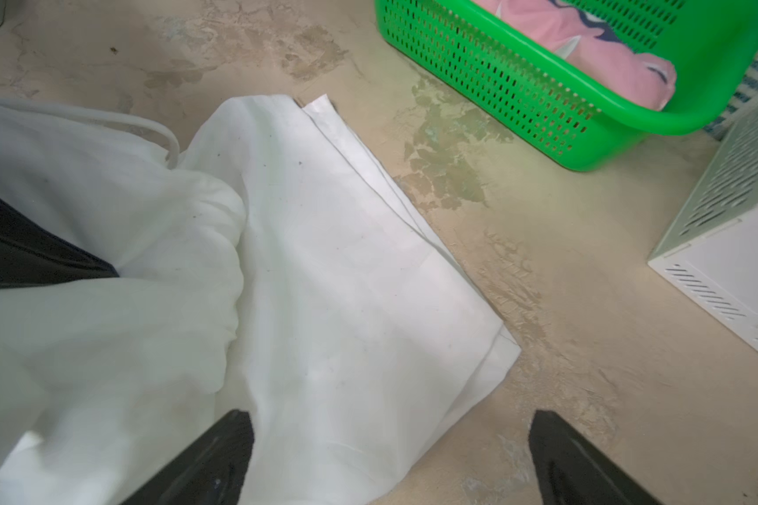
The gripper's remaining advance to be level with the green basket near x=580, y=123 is 22.0 centimetres.
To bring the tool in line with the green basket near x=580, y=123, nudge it right.
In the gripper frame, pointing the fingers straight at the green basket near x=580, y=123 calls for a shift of 16.0 centimetres right and 7.3 centimetres up.
